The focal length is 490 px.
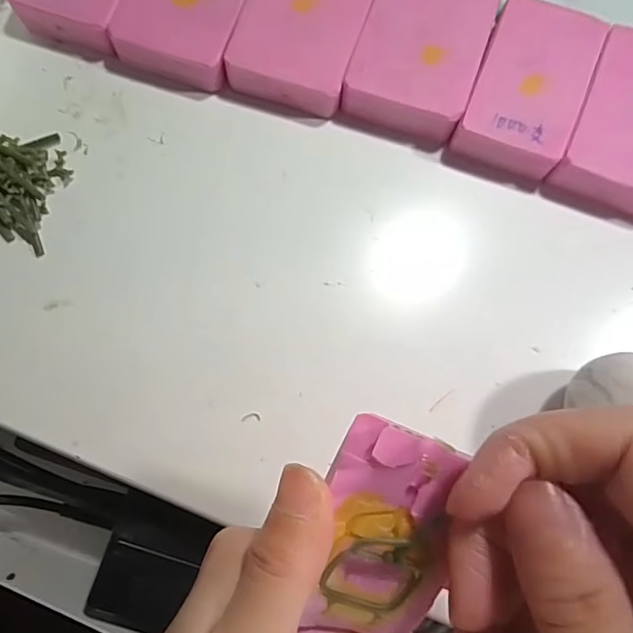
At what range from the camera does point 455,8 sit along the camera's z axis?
0.241m

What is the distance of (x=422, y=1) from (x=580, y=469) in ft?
0.717

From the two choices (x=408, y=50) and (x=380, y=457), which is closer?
(x=380, y=457)

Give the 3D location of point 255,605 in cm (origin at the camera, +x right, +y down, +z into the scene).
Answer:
(-1.5, 7.2, 11.3)

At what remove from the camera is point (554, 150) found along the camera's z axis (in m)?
0.225

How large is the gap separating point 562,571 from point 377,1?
0.781ft

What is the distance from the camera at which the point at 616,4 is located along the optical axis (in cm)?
25.6

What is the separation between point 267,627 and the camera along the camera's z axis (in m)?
0.111

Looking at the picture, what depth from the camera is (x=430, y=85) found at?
0.232 metres

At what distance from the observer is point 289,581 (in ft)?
0.378

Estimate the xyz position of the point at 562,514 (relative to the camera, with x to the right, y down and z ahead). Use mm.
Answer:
(53, 44, 108)

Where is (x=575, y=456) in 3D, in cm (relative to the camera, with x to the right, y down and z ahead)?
(5.3, 3.0, 10.5)

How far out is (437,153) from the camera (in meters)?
0.244

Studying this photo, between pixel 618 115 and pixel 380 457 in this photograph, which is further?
pixel 618 115

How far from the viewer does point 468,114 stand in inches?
8.95

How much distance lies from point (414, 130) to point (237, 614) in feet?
0.687

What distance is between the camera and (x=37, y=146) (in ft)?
0.761

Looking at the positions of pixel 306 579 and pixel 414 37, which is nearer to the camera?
pixel 306 579

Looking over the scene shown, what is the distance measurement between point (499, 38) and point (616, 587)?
0.722 ft

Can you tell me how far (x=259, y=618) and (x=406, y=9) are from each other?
24.9 cm

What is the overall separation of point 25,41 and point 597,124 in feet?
0.880
